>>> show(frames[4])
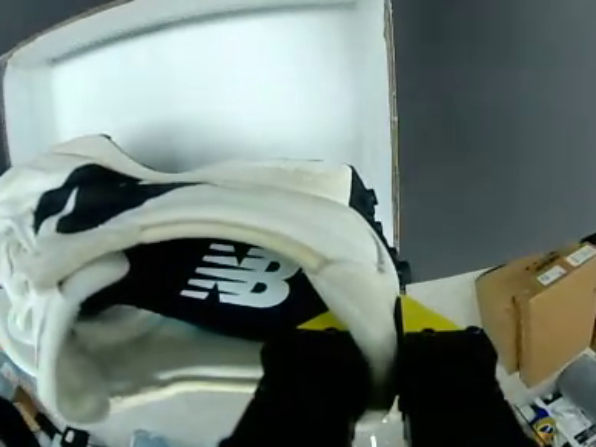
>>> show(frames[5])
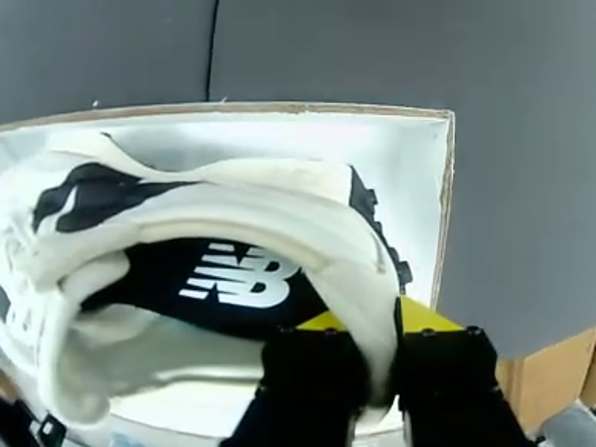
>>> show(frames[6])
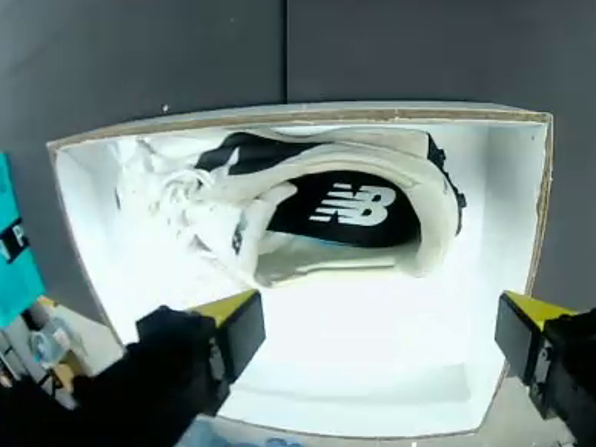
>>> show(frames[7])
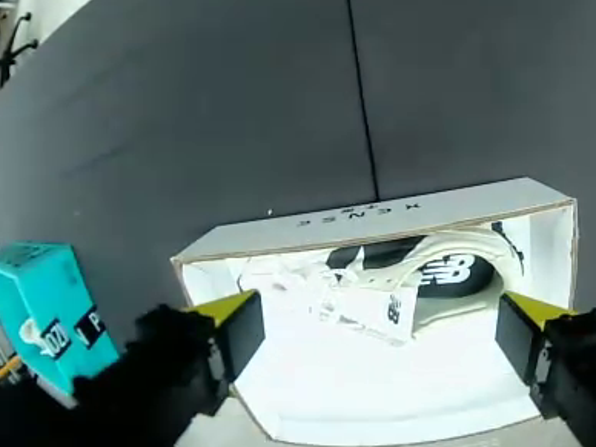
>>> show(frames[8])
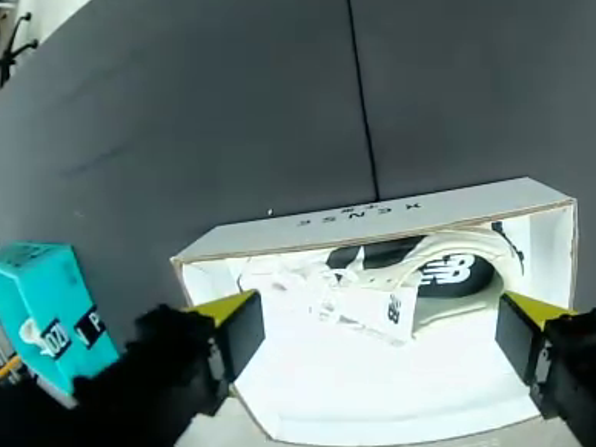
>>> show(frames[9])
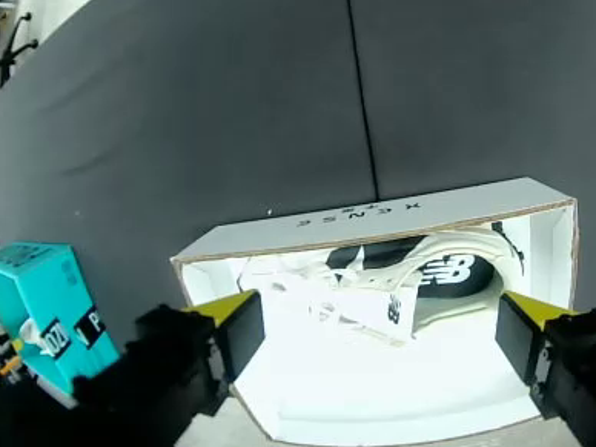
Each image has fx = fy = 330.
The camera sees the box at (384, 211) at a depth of thirty centimetres.
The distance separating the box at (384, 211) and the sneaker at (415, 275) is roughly eight centimetres.
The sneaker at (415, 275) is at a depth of twenty-five centimetres.
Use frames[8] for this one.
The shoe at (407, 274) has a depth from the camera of twenty-five centimetres.
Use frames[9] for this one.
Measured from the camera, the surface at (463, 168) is thirty centimetres away.
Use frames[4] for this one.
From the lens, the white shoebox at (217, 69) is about twenty-nine centimetres away.
